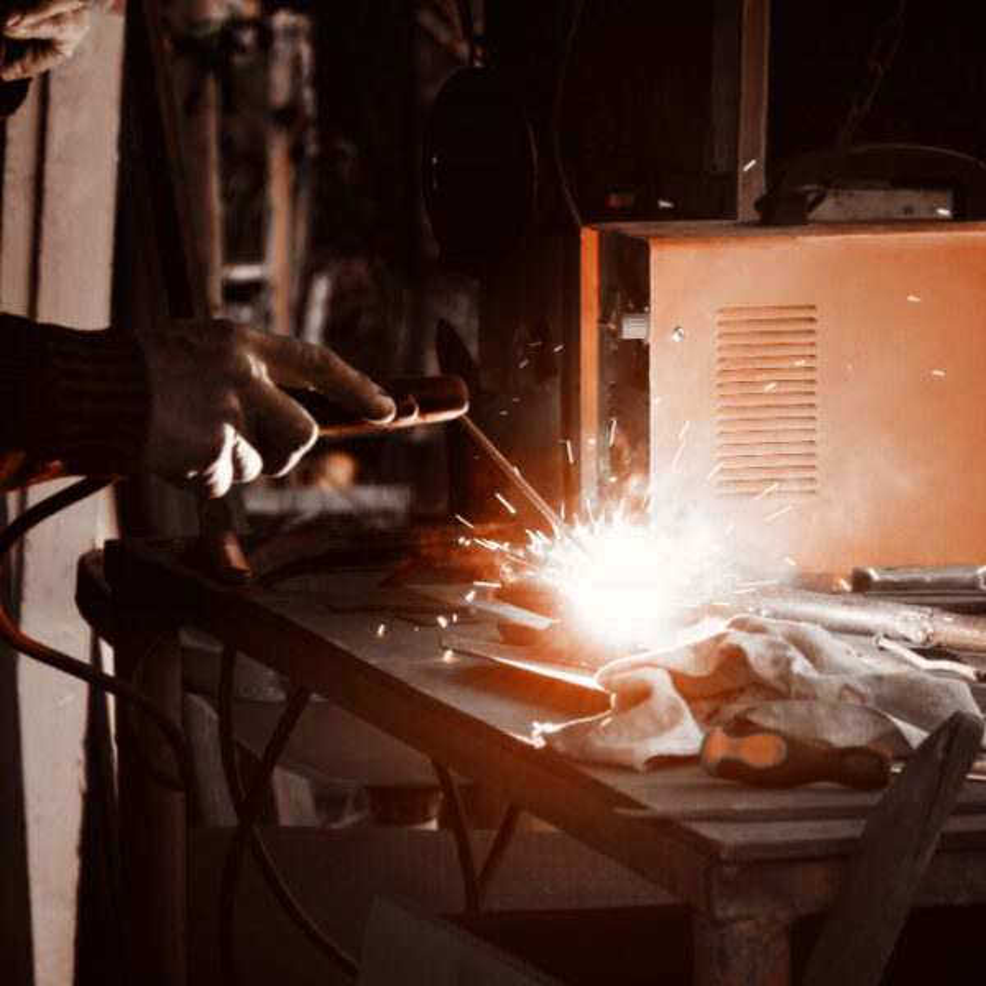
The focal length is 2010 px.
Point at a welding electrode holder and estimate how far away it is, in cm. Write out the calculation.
Pixel: (405, 396)
Edge pixels: (293, 400), (467, 396)
Size in pixels = √((467 − 293)² + (400 − 396)²) = 174 px
Actual size ≈ 13.7 cm
Depth = focal length × actual size / size in pixels = 2010 × 13.7 / 174 = 158.3 cm
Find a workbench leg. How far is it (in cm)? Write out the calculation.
Pixel: (152, 812)
Edge pixels: (145, 612), (158, 983)
Size in pixels = √((158 − 145)² + (983 − 612)²) = 371 px
Actual size ≈ 32.9 cm
Depth = focal length × actual size / size in pixels = 2010 × 32.9 / 371 = 178.2 cm
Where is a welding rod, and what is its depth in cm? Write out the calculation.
Pixel: (513, 475)
Edge pixels: (462, 416), (566, 534)
Size in pixels = √((566 − 462)² + (534 − 416)²) = 157 px
Actual size ≈ 12.9 cm
Depth = focal length × actual size / size in pixels = 2010 × 12.9 / 157 = 165.2 cm
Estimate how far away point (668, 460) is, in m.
1.704
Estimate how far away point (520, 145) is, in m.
1.790
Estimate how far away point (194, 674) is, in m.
2.223
